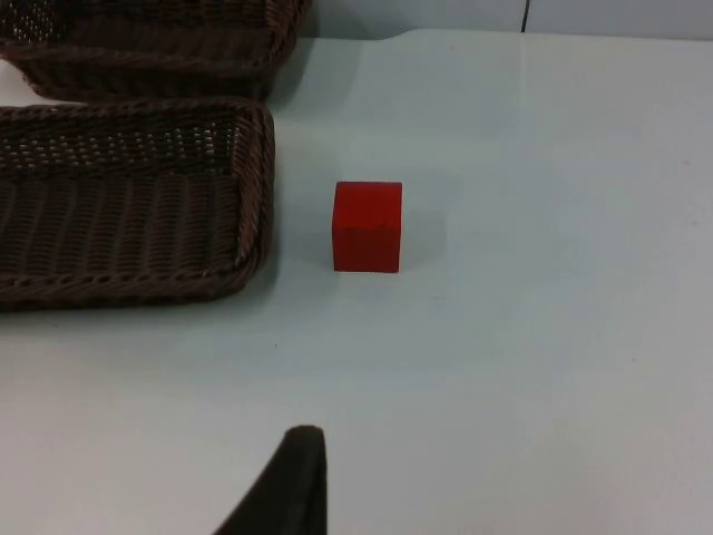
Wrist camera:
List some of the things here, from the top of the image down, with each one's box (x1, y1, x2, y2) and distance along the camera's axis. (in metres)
- brown wicker basket: [0, 0, 311, 101]; 0.594 m
- brown wicker basket: [0, 98, 274, 309]; 0.549 m
- red cube: [332, 182, 402, 273]; 0.474 m

